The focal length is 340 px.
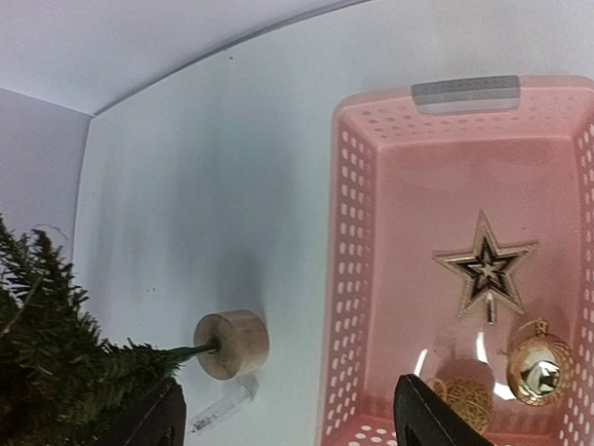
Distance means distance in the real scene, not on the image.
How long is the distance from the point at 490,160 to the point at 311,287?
21.2cm

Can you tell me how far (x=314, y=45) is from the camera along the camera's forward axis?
1.216 feet

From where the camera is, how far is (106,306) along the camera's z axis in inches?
21.84

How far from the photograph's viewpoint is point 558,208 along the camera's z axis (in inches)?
8.79

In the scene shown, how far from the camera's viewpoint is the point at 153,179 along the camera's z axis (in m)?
0.506

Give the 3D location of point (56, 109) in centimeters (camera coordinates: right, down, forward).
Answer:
(-56.8, -27.0, 62.2)

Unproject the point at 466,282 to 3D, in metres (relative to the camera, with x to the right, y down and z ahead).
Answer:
(0.145, 0.050, 0.258)

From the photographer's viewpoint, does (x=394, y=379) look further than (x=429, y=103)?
Yes

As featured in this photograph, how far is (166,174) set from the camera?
0.488m

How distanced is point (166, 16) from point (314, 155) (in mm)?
308

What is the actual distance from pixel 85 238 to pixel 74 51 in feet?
1.277

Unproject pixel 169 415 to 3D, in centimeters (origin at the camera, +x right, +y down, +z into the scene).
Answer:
(-3.8, 5.7, 8.4)

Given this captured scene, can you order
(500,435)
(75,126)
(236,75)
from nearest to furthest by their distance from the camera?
(500,435) → (236,75) → (75,126)

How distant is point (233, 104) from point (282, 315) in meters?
0.278

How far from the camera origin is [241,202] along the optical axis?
15.77 inches

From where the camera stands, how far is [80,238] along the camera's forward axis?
0.644 m

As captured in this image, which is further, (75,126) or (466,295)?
(75,126)

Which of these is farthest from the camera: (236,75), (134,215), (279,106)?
(134,215)

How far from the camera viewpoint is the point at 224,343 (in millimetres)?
331

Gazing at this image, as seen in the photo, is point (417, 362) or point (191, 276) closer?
point (417, 362)

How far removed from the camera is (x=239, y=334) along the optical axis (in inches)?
12.86

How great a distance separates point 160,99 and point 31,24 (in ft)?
0.885

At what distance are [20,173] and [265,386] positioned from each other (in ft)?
2.199
